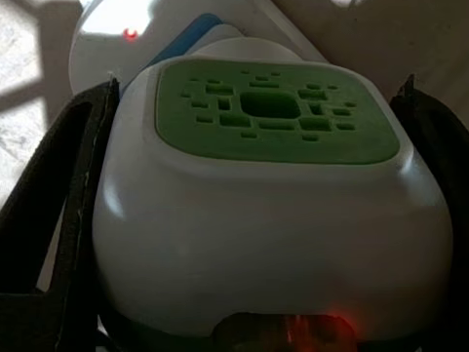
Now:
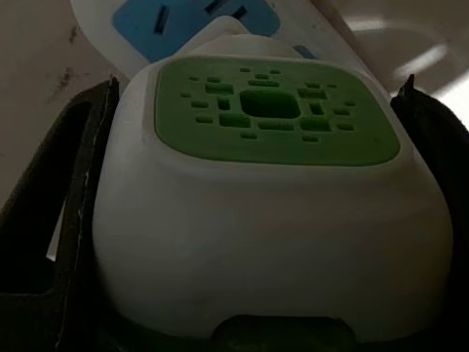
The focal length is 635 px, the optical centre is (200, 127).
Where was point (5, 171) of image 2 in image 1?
hidden
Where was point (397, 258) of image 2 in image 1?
on the gripper
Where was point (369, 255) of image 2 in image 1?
on the gripper
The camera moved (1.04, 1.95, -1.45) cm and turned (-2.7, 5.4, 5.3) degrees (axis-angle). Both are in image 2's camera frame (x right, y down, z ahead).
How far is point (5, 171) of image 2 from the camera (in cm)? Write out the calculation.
Same point in image 1: hidden, so can't triangulate
Depth by eye ≈ 22.6 cm
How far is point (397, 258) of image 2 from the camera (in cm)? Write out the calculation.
Same point in image 1: it moves with the camera, so can't triangulate
Depth by eye ≈ 7.9 cm
